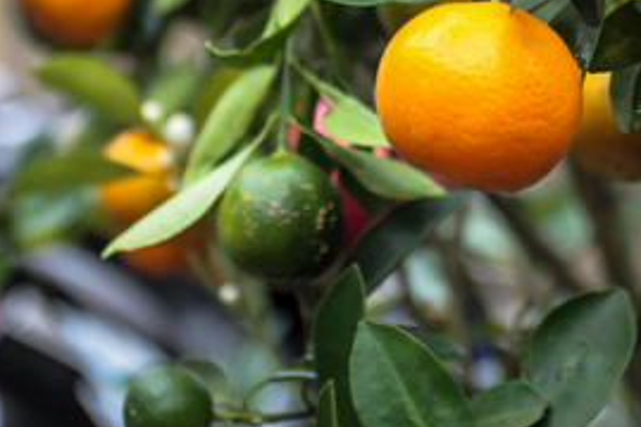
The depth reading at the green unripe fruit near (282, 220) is 17.4 in.
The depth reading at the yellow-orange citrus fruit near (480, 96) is 14.8 in.
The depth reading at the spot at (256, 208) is 17.5 in.
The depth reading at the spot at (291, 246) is 17.5 in.
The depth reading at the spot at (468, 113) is 14.9 in.
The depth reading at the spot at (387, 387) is 16.1 in.
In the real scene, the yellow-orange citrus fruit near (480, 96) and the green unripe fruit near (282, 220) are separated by 3.6 in, point to point.
